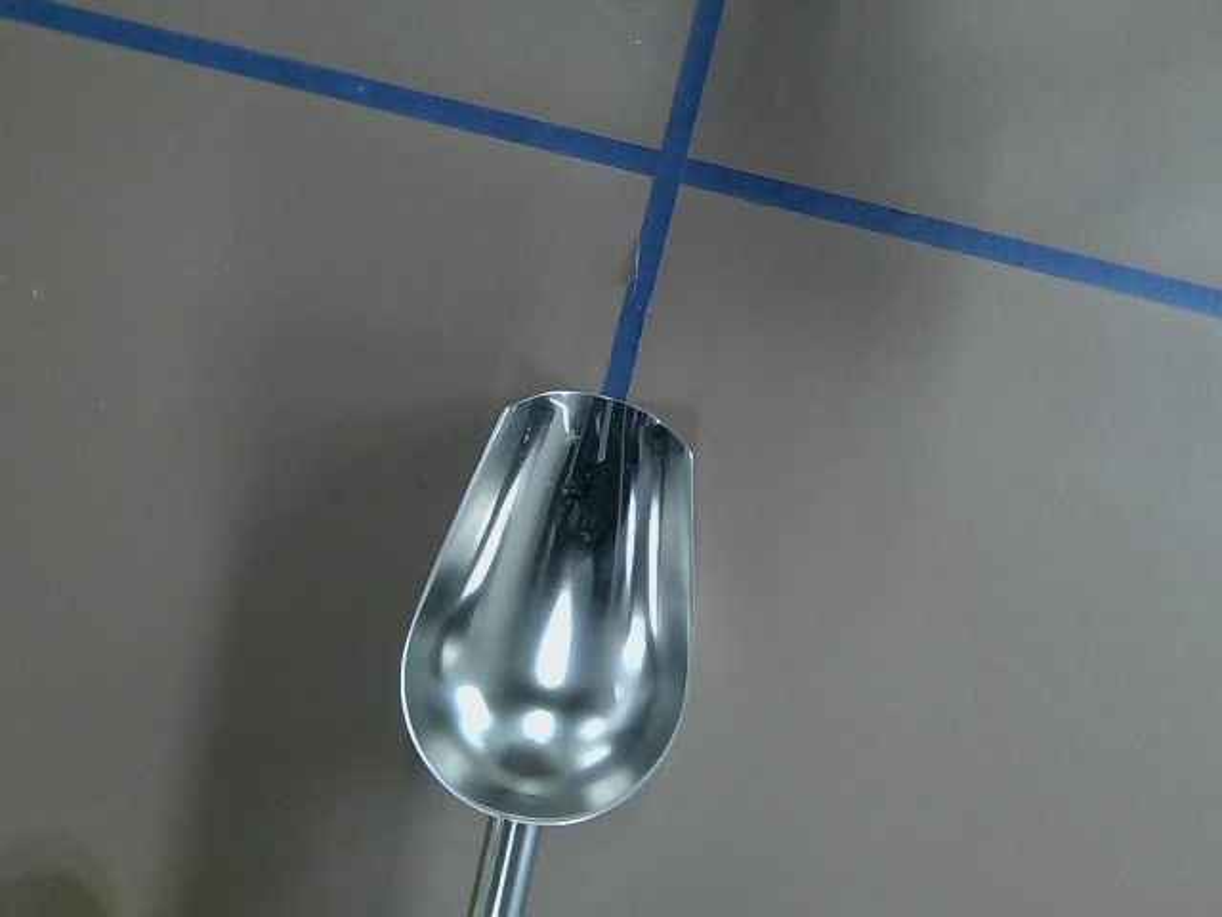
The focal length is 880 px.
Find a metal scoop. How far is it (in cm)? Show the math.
Pixel: (548, 639)
Opposite edges: (531, 853), (564, 392)
Apparent size = sqrt((564 - 531)^2 + (853 - 392)^2) = 462 px
Actual size ≈ 16.5 cm
Distance from the camera = focal length * actual size / apparent size = 880 * 16.5 / 462 = 31.4 cm
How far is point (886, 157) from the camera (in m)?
0.331
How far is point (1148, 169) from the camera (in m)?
0.333
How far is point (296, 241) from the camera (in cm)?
32.8
